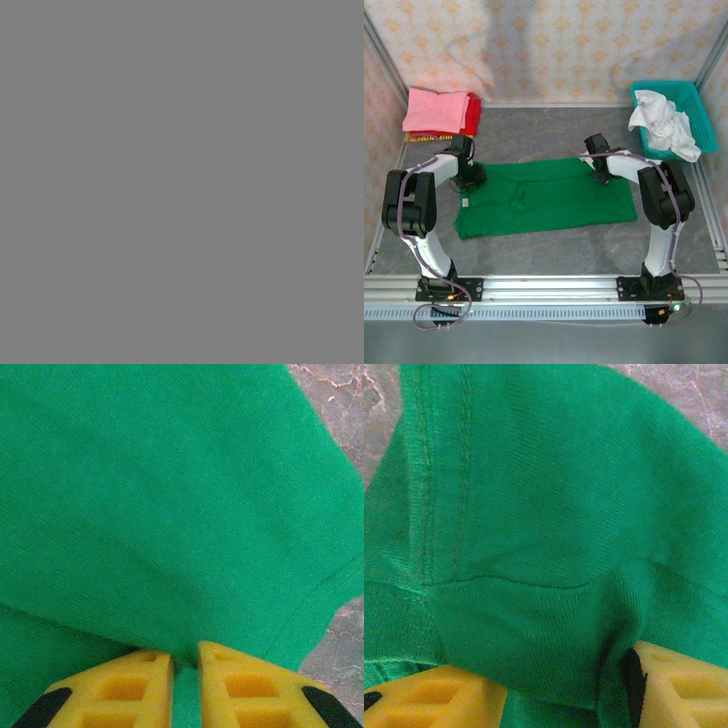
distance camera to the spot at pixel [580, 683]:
8.8 cm
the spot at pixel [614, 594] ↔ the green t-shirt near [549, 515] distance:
3.0 cm
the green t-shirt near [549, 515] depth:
8.2 cm
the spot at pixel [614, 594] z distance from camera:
8.7 cm
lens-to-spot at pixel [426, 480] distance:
7.6 cm
